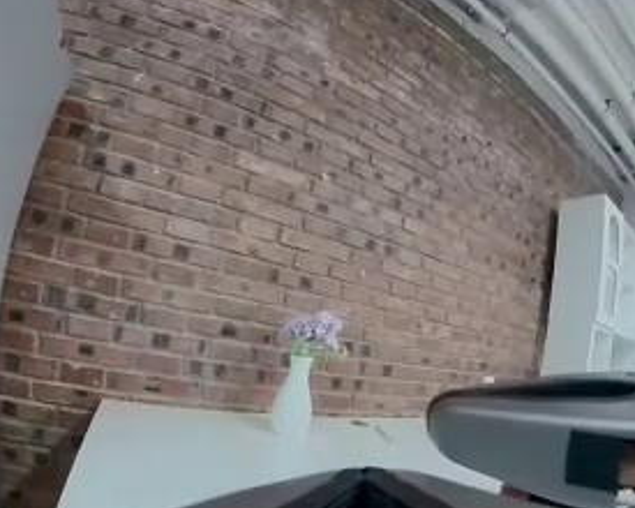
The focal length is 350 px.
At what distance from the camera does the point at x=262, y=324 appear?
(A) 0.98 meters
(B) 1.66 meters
(A) 0.98 meters
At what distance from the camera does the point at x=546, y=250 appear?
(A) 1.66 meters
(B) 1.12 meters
(A) 1.66 meters
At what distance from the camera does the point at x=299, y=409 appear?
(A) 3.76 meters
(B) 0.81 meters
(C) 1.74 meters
(B) 0.81 meters
